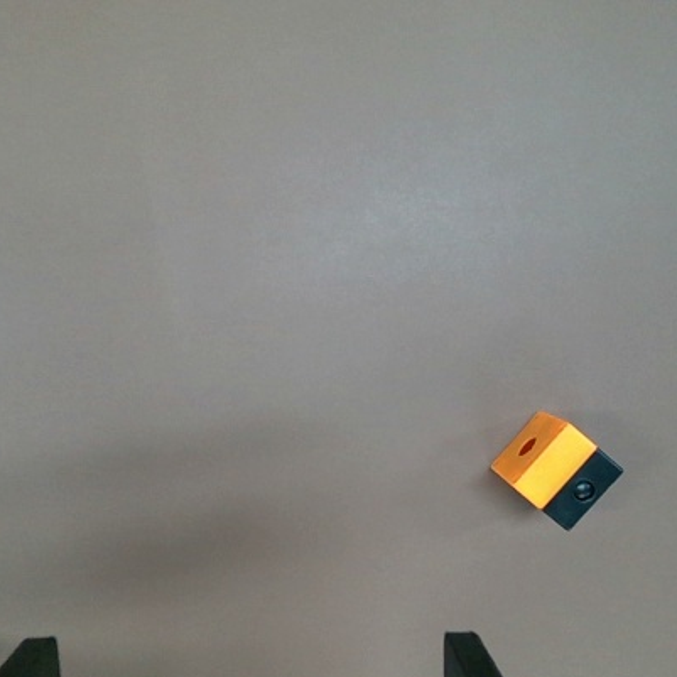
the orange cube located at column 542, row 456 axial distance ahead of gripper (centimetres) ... 38.5
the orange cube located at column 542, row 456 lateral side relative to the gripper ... right
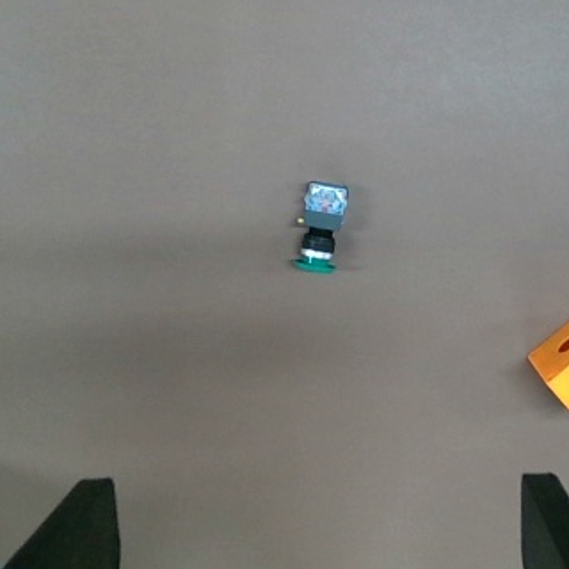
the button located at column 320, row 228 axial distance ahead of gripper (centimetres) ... 44.4
